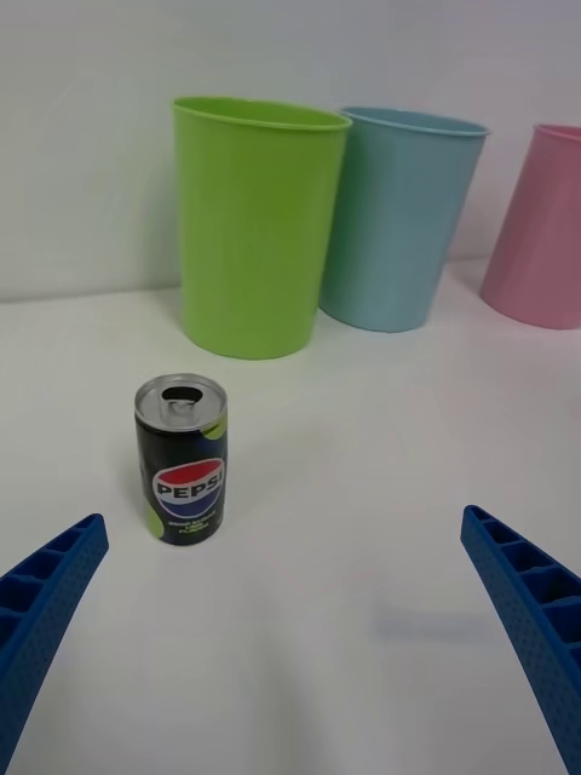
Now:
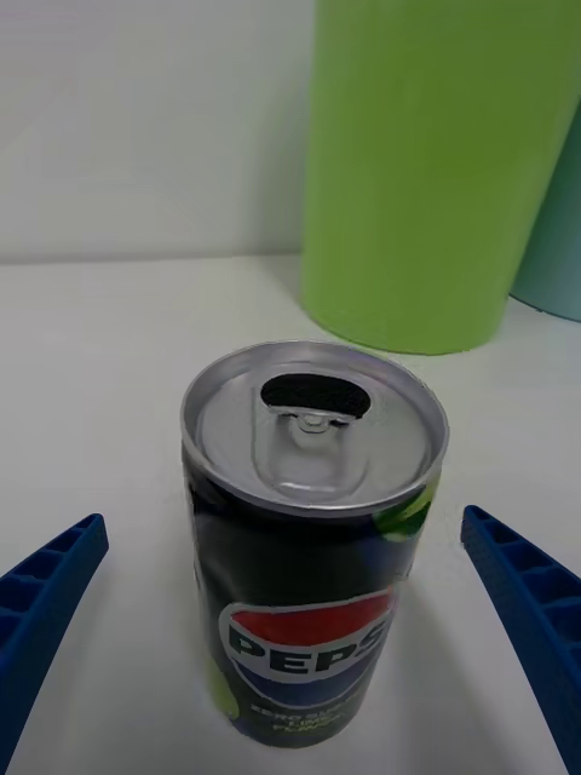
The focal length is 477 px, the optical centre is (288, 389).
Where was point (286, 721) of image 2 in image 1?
[184, 526]
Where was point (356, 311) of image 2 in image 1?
[217, 334]
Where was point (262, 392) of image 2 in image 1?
[162, 395]
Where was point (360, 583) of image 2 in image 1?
[201, 455]
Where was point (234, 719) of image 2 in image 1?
[162, 537]
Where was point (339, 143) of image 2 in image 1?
[195, 236]
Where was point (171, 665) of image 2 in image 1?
[129, 524]
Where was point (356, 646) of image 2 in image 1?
[206, 484]
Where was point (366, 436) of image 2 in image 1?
[199, 407]
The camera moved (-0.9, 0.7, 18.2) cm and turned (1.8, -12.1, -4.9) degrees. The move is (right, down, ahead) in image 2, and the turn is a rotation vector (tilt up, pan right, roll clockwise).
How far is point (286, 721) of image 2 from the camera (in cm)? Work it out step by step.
In image 1: (184, 526)
Lens distortion: small
Without the rotation = (184, 526) rotated by (-1.8, 12.1, 4.9) degrees = (274, 534)
Parallax in y = 534 - 721 = -187 px
Pixels from centre = 534 - 389 = 145 px
Depth = (focal length * move down - pixels from centre * move ahead) / parallax = (477 * 0.7 - 145 * 18.2) / (-187) = (333.9 - 2639) / (-187) = -2305.1 / (-187) = 12.3 cm
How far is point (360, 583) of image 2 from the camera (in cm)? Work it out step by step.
In image 1: (201, 455)
Lens distortion: small
Without the rotation = (201, 455) rotated by (-1.8, 12.1, 4.9) degrees = (297, 466)
Parallax in y = 466 - 583 = -117 px
Pixels from centre = 466 - 389 = 77 px
Depth = (focal length * move down - pixels from centre * move ahead) / parallax = (477 * 0.7 - 77 * 18.2) / (-117) = (333.9 - 1401.4) / (-117) = -1067.5 / (-117) = 9.1 cm
